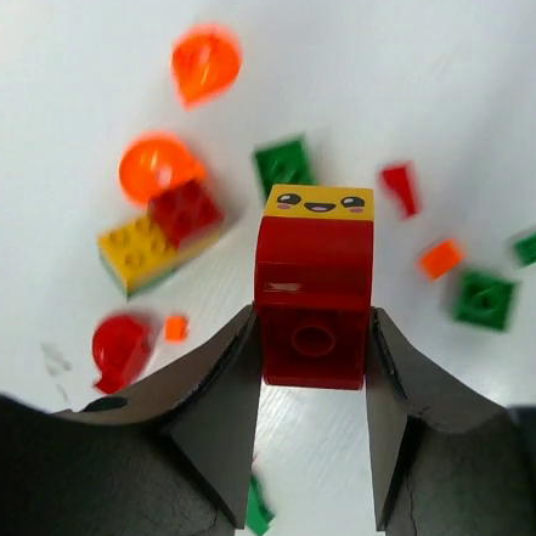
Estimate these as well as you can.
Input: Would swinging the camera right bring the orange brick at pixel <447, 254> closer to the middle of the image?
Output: Yes.
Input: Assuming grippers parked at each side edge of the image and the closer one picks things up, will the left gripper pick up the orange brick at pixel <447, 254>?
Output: No.
